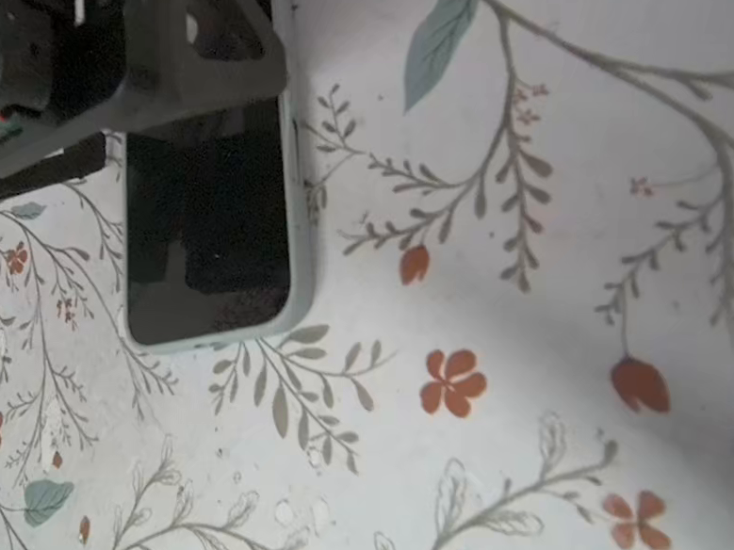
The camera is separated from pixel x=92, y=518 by 22 cm.
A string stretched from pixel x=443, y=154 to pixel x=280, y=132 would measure 5 cm.
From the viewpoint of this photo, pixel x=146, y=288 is 22 cm away.
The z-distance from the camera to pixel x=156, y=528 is 20 cm.
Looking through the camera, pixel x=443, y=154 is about 19 cm away.
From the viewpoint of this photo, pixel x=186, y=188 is 22 cm away.
